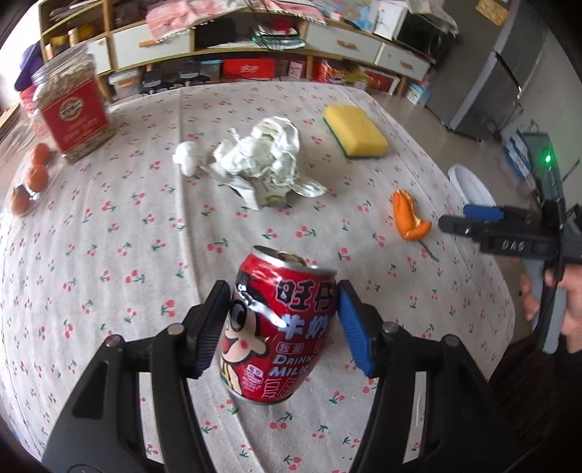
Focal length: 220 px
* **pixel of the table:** (109,255)
